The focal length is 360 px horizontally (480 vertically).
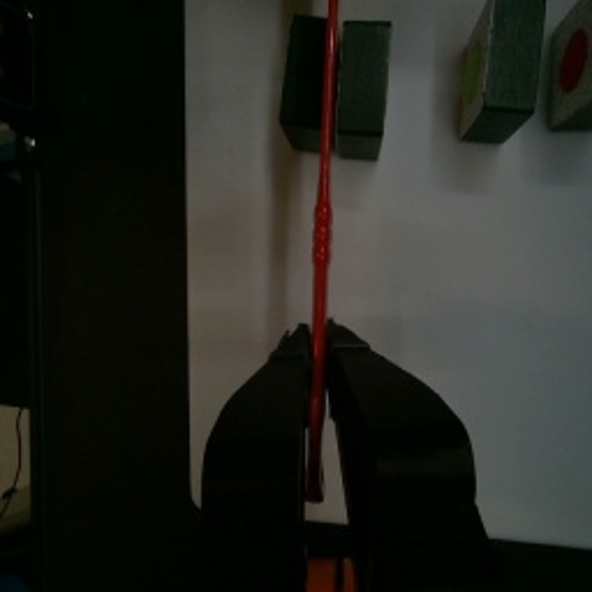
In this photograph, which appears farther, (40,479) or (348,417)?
(40,479)

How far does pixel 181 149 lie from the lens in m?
0.196

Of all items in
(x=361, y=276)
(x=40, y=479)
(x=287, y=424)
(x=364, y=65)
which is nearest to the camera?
(x=287, y=424)

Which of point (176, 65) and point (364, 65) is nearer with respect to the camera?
point (364, 65)

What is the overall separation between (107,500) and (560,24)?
0.301 metres

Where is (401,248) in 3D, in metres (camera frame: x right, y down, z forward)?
(0.052, -0.018, 0.182)

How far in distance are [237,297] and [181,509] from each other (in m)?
0.099

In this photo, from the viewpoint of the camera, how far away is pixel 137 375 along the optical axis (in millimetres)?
208

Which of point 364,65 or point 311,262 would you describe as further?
point 311,262

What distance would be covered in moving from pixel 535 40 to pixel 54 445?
0.947 ft

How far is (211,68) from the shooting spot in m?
0.191

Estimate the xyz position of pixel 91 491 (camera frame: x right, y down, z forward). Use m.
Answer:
(-0.125, 0.088, 0.216)

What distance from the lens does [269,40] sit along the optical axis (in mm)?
186

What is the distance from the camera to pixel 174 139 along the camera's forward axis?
19.7 centimetres

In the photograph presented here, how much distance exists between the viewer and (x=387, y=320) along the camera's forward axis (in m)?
0.185

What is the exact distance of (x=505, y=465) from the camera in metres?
0.180

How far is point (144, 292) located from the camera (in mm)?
204

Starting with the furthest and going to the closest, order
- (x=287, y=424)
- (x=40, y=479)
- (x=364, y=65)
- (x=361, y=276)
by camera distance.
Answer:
(x=40, y=479) > (x=361, y=276) > (x=364, y=65) > (x=287, y=424)

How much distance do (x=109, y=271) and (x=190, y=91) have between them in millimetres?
89

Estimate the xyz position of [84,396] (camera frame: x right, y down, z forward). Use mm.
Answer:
(-128, 45, 214)

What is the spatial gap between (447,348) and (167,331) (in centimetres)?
15.0

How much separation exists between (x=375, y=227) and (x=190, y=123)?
0.107m

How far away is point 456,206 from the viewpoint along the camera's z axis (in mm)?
176
